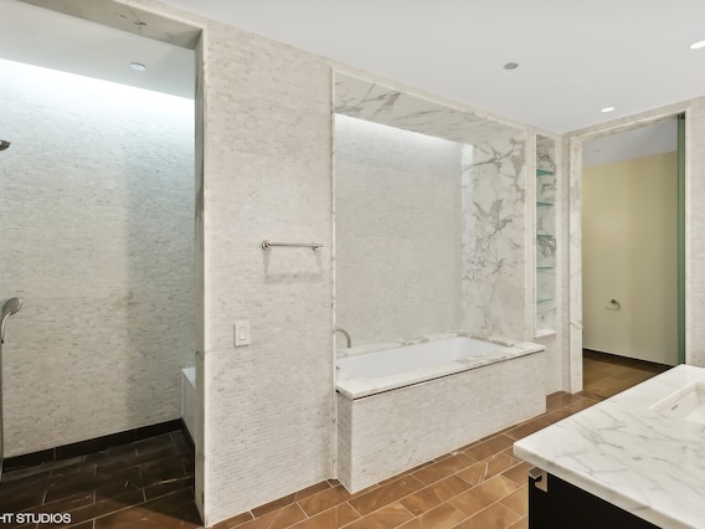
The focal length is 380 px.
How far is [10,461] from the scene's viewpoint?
2360mm

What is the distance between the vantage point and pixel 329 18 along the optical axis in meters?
1.84

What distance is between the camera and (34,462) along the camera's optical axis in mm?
2423

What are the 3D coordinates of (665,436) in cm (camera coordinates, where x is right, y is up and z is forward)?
(81, -44, 94)

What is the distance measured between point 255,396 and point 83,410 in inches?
55.7

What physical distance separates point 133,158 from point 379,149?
6.08 feet

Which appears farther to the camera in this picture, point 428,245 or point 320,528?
point 428,245

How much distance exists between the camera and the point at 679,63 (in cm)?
221

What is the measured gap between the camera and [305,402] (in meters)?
2.11

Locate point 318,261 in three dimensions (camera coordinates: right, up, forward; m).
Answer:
(-0.19, 0.02, 2.17)

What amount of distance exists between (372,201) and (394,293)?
83 cm

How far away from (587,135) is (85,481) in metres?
4.51

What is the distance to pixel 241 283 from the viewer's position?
1936mm

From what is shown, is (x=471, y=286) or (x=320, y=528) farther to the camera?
(x=471, y=286)

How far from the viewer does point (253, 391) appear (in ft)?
6.45

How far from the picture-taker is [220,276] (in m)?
1.88

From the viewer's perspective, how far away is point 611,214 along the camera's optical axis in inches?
184

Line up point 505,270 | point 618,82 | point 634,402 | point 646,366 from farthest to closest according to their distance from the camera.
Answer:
point 646,366, point 505,270, point 618,82, point 634,402

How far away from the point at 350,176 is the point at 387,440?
1.98 meters

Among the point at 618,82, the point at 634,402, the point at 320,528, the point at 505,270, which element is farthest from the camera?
the point at 505,270

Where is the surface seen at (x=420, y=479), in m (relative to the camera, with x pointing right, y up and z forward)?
(0.40, -1.25, 2.19)

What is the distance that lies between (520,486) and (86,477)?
2530mm

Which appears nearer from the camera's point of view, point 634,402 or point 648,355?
point 634,402
